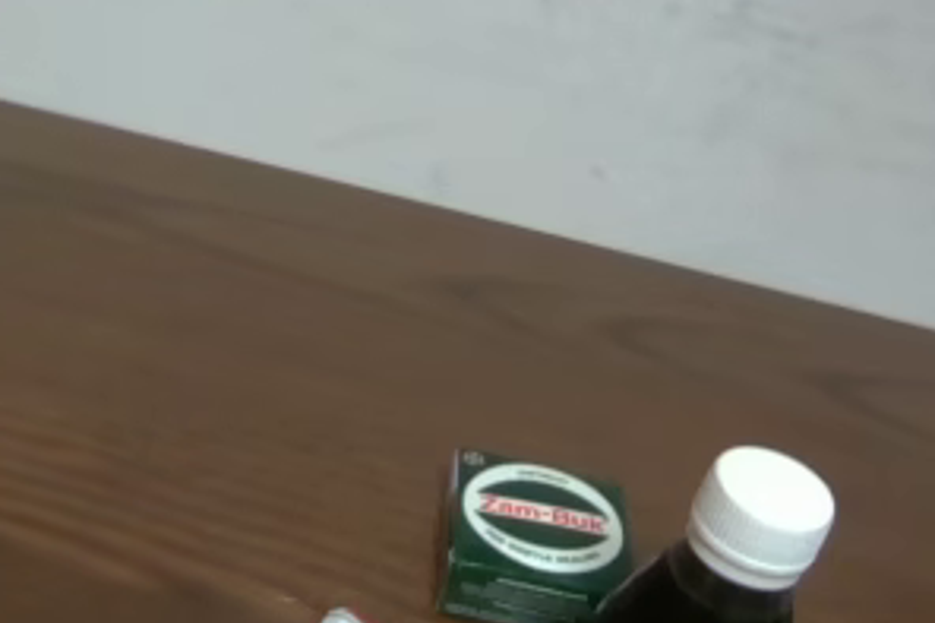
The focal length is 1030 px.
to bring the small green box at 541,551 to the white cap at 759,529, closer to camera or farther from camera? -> Closer.
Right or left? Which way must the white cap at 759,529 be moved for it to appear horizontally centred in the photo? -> Left.
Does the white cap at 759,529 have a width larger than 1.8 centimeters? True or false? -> True.
